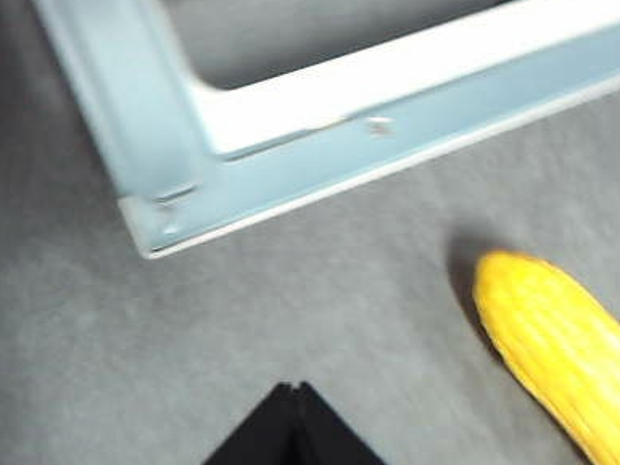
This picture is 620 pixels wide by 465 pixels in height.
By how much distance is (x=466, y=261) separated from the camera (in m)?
0.29

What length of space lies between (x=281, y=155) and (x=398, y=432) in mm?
119

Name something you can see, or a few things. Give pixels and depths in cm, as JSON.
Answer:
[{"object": "corn", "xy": [609, 390], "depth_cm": 26.4}]

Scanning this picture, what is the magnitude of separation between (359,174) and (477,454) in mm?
129

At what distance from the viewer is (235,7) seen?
0.904 ft

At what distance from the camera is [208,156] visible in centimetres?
21.2

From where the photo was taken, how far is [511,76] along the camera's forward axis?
254mm

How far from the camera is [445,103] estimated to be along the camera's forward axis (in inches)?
9.53

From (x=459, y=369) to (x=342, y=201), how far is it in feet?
0.26

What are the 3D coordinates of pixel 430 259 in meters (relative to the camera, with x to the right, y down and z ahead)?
(0.048, 0.011, 0.289)

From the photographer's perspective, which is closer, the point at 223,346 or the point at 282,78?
the point at 282,78

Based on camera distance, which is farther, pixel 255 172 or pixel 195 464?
pixel 195 464

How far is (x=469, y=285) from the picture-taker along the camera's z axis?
293 mm

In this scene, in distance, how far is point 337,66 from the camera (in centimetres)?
23.3

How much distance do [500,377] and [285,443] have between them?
0.20 metres

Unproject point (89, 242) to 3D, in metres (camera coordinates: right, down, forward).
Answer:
(-0.074, 0.003, 0.244)

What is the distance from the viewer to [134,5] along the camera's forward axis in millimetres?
214

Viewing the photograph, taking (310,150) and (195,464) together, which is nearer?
(310,150)
